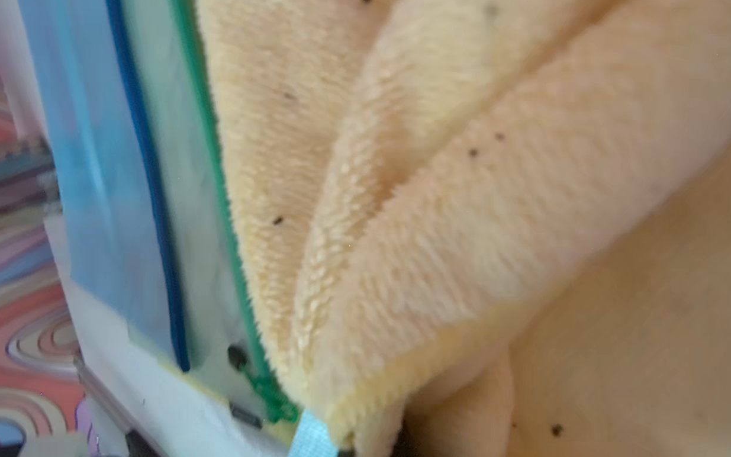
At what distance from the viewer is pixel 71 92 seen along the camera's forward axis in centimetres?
33.1

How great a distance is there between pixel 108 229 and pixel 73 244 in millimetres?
120

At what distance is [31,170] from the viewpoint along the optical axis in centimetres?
42.1

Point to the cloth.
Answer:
(514,162)

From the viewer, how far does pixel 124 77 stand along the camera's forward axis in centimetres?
24.6

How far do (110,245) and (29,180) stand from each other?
0.448ft

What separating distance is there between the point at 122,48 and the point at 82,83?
0.10 metres

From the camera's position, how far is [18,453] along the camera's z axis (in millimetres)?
174

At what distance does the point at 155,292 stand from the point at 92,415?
442 millimetres

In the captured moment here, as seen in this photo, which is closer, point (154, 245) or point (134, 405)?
point (154, 245)

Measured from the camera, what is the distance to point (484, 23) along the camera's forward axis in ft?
0.20

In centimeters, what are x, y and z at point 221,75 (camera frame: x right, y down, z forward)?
(-3.6, -3.6, 10.2)

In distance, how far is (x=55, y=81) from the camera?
35.2 centimetres

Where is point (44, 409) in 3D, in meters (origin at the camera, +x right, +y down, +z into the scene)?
(-0.472, 0.248, 0.629)

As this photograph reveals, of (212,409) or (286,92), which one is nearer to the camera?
(286,92)

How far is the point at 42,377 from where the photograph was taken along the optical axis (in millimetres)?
618

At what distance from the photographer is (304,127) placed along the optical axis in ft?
0.30

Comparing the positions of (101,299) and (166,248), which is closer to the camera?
(166,248)
